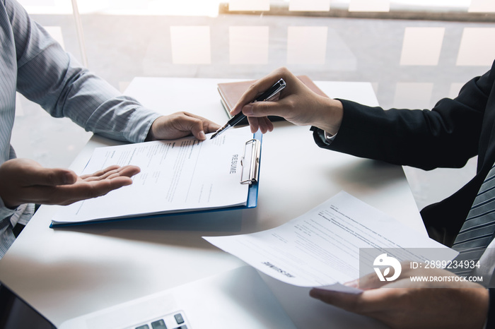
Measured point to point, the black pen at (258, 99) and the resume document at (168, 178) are 0.185 metres apart.
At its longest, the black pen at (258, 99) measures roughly 0.143 metres.
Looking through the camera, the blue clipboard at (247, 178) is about 0.806 metres away.
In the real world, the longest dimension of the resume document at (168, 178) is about 0.279 metres.
